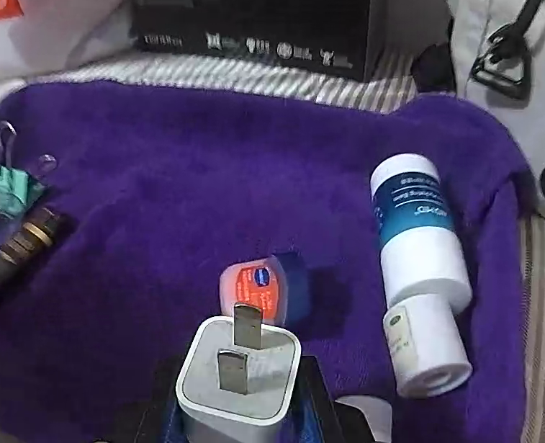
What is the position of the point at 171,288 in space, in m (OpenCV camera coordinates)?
(-0.046, 0.031, 0.199)

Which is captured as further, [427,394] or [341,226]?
[341,226]

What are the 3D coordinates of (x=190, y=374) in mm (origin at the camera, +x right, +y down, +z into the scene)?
(-19, 36, 98)

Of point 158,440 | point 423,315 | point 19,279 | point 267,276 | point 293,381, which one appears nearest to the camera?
point 158,440

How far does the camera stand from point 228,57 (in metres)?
0.36

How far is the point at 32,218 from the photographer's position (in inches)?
8.67

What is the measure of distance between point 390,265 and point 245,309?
9.1 centimetres

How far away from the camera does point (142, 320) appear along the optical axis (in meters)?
0.19

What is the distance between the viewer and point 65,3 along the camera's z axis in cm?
31.7

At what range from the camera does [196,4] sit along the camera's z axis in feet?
1.08

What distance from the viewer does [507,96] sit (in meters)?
0.20

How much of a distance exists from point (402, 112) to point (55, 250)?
0.21 m

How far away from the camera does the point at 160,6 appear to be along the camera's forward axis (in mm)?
341

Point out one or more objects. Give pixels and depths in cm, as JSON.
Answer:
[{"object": "smaller white bottle", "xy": [427, 351], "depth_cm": 14.5}, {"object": "white plug adapter", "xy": [238, 389], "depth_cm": 9.6}, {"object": "small pink-and-blue tin", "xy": [267, 287], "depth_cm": 17.3}, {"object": "blue-and-white bottle", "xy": [418, 226], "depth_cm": 17.5}]

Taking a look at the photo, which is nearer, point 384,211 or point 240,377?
point 240,377

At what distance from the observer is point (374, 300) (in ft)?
0.63

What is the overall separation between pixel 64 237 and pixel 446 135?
0.699ft

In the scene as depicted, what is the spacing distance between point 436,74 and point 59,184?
28.6 centimetres
